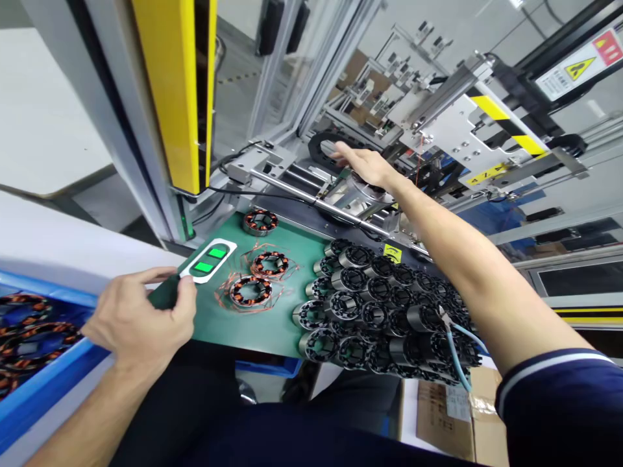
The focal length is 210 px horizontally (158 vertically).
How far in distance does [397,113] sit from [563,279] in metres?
2.011

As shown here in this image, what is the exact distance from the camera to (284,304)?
0.391 m

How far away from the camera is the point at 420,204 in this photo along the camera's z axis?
0.306 m

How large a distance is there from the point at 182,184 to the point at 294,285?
27.9 centimetres

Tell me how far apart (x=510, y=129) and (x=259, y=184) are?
55.0cm

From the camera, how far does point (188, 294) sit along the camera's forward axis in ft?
1.043

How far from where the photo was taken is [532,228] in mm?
607

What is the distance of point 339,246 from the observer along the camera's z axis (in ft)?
1.503

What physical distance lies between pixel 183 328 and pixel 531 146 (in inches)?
30.87

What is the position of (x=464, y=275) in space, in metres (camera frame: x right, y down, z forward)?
(0.215, 0.079, 0.256)

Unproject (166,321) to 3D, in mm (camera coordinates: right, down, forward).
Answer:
(-175, 146, 294)

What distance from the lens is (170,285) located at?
1.162ft

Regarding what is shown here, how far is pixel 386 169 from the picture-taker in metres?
0.350

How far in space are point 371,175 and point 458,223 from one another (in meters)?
0.183

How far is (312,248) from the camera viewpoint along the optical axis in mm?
472

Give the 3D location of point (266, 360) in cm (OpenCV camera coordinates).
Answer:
(-22.9, 89.9, 115.6)

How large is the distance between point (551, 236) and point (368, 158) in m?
0.746

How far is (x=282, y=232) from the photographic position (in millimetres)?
467
